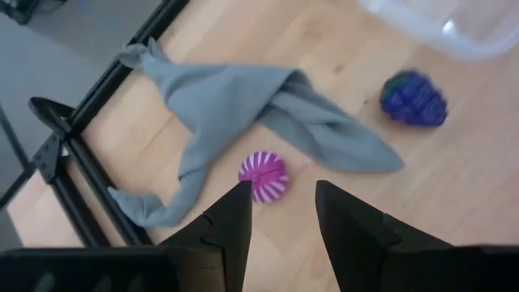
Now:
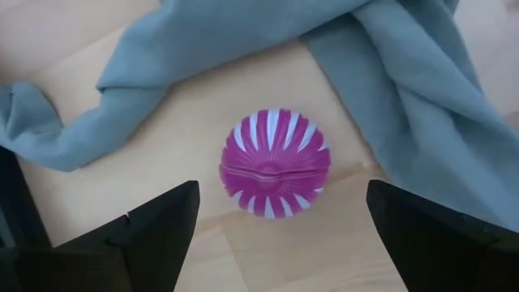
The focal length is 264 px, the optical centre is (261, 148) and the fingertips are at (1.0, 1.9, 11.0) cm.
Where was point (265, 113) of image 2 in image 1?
[249, 156]
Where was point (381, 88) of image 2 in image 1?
[297, 126]
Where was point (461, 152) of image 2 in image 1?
[338, 137]
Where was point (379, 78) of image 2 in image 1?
[294, 123]
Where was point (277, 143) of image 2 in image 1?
[255, 164]
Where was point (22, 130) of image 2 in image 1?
[150, 212]
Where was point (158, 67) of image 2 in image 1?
[202, 157]
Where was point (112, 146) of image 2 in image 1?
[191, 203]
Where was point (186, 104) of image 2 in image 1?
[218, 171]
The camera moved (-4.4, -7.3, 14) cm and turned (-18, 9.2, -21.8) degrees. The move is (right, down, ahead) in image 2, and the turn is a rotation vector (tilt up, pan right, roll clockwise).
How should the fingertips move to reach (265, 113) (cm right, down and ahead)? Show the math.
Match in image 1: (249, 156)
Lens distortion: small
With the camera's turn undone = (249, 156) rotated by (18, -9.2, 21.8) degrees = (219, 58)
Parallax in y = 58 - 113 = -55 px
Pixels from centre = 58 - 148 = -90 px
Depth = (focal length * move down - pixels from centre * move ahead) / parallax = (264 * (-7.3) - (-90) * 14) / (-55) = (-1927.2 - (-1260)) / (-55) = -667.2 / (-55) = 12.1 cm
Right of the camera = (x - centre x) * depth / focal length = (265 - 261) * 12.1 / 264 = 0.2 cm
Down from the camera = (y - centre y) * depth / focal length = (113 - 148) * 12.1 / 264 = -1.6 cm
From the fingertips = (right, down, depth) - fingertips = (0.2, -1.6, 12.1) - (1.0, 1.9, 11.0) = (-0.8, -3.5, 1.1) cm
Would the fingertips close on that exact spot? no
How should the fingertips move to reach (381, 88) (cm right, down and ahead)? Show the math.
Match in image 1: (297, 126)
Lens distortion: small
With the camera's turn undone = (297, 126) rotated by (18, -9.2, 21.8) degrees = (278, 48)
Parallax in x = 278 - 381 = -103 px
Pixels from centre = 278 - 261 = 17 px
Depth = (focal length * move right - pixels from centre * move ahead) / parallax = (264 * (-4.4) - 17 * 14) / (-103) = (-1161.6 - 238) / (-103) = -1399.6 / (-103) = 13.6 cm
Right of the camera = (x - centre x) * depth / focal length = (381 - 261) * 13.6 / 264 = 6.2 cm
Down from the camera = (y - centre y) * depth / focal length = (88 - 148) * 13.6 / 264 = -3.1 cm
From the fingertips = (right, down, depth) - fingertips = (6.2, -3.1, 13.6) - (1.0, 1.9, 11.0) = (5.2, -5.0, 2.6) cm
Would the fingertips close on that exact spot? no
